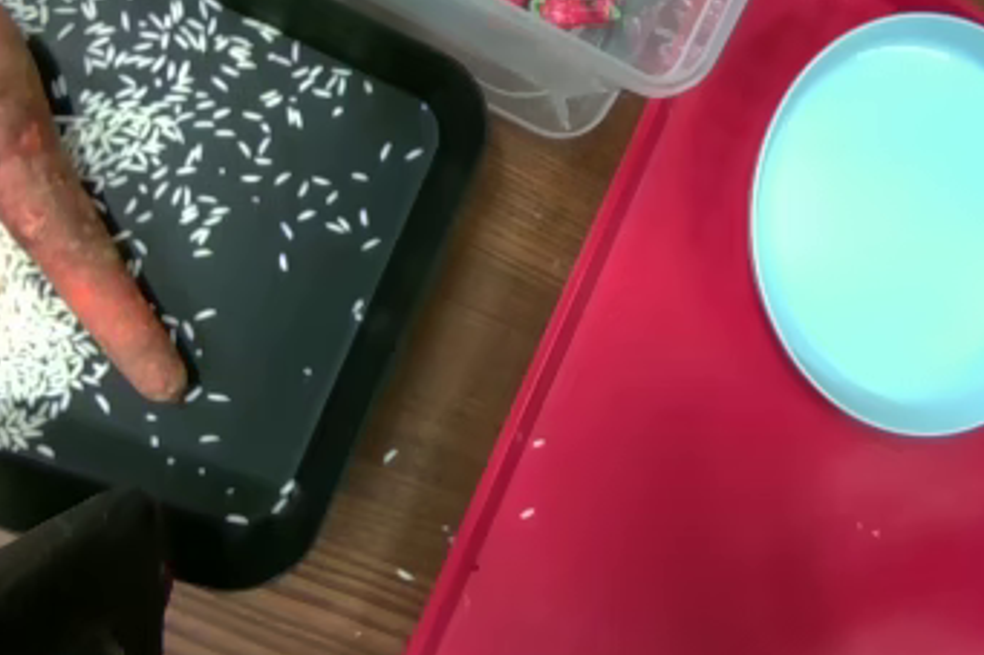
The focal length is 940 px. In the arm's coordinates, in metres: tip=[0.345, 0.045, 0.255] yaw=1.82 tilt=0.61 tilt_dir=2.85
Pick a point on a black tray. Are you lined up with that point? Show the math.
Black tray: pixel (301, 356)
Spot straight below the gripper: (379, 335)
Gap right in the picture ≈ -0.026 m
Gap up in the picture ≈ -0.008 m
Picture right, in the arm's axes = (cos(yaw), sin(yaw)) = (cos(1.82), sin(1.82)) = (-0.247, 0.969)
Picture up, in the arm's axes = (-sin(yaw), cos(yaw)) = (-0.969, -0.247)
Move = gap right × picture right + gap up × picture up = -0.026 × (-0.247, 0.969) + (-0.008) × (-0.969, -0.247) = (0.014, -0.023) m
Goal = tip + move = (0.345, 0.045) + (0.014, -0.023) = (0.359, 0.022) m
Length of the move = √(0.014² + (-0.023)²) = 0.027 m
Lined up (within 0.02 m)? 0.027 ≥ 0.02, so no
